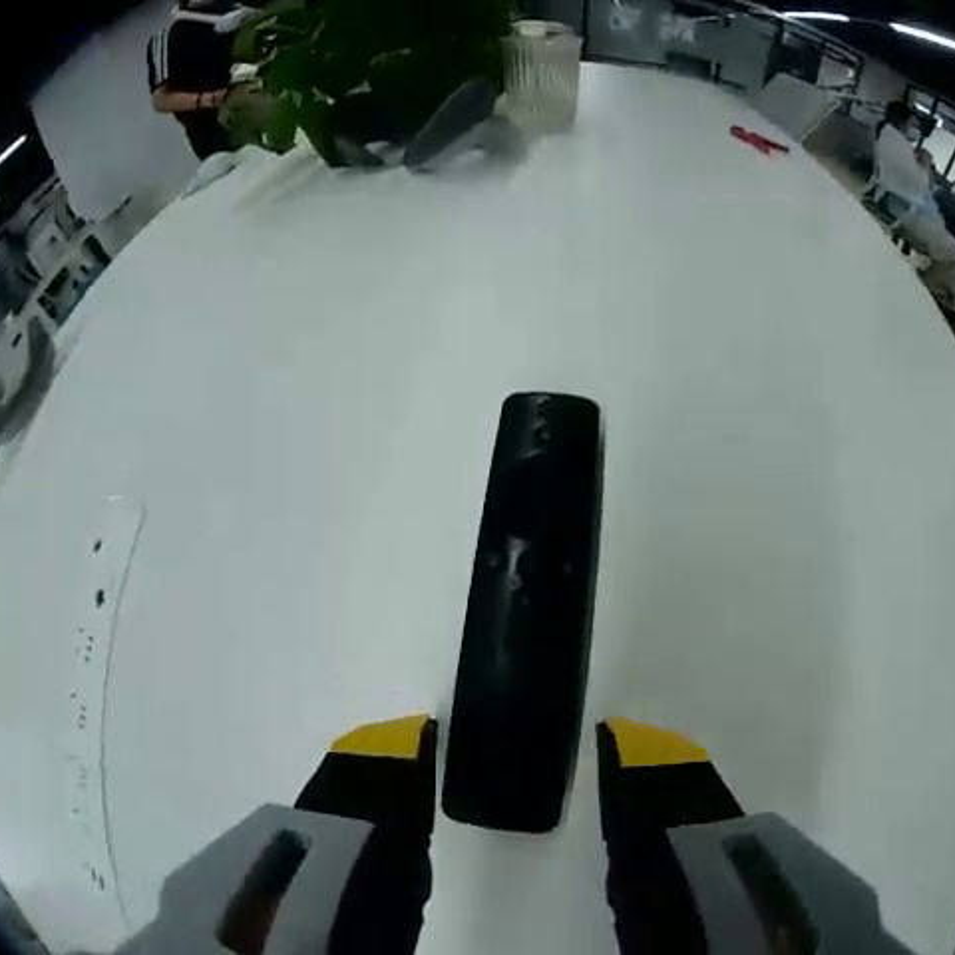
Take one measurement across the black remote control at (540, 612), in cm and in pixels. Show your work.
Actual size ≈ 3.9 cm
Endpoints: (468, 603), (592, 620)
Size in pixels = √((592 − 468)² + (620 − 603)²) = 125 px
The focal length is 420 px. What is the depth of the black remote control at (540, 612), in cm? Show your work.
Distance from the camera = focal length × actual size ÷ size in pixels = 420 × 3.9 ÷ 125 = 13.1 cm
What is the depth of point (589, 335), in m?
0.190
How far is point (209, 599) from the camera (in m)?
0.149
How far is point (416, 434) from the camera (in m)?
0.173
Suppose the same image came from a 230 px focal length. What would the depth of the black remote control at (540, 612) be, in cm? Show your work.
Distance from the camera = focal length × actual size ÷ size in pixels = 230 × 3.9 ÷ 125 = 7.2 cm
